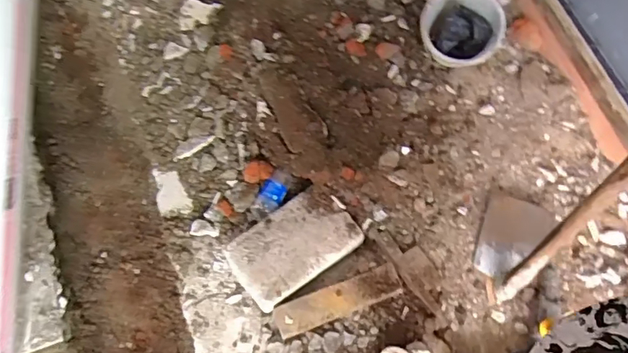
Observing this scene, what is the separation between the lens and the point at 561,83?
64.26 inches

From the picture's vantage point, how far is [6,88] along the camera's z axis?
0.727 meters

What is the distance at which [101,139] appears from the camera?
1.715m

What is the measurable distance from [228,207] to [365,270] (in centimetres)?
42.0

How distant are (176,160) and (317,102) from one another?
0.448 m

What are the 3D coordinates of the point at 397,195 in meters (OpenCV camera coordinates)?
(0.239, 0.054, 1.441)

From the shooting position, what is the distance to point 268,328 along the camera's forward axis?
1315mm

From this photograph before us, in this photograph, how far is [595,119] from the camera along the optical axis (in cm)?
161.7

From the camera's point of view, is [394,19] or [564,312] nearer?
[564,312]

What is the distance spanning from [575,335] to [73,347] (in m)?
1.398

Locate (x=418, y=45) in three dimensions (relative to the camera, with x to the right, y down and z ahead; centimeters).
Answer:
(35.4, -44.3, 169.6)

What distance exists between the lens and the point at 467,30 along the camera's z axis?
159.5cm

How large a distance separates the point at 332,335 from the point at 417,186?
0.485 meters

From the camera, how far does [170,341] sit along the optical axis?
1458 millimetres

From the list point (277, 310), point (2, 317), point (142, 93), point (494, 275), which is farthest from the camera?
point (142, 93)

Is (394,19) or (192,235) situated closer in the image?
(192,235)

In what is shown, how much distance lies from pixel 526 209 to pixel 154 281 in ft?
3.691

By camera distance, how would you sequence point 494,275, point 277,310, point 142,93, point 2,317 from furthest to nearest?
point 142,93
point 494,275
point 277,310
point 2,317

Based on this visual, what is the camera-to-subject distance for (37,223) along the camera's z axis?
1399 mm

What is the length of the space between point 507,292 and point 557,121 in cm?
60.7

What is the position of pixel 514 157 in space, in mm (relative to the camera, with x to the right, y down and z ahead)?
(628, -60, 1575)

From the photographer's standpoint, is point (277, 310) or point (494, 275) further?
point (494, 275)

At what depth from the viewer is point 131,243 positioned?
61.47 inches
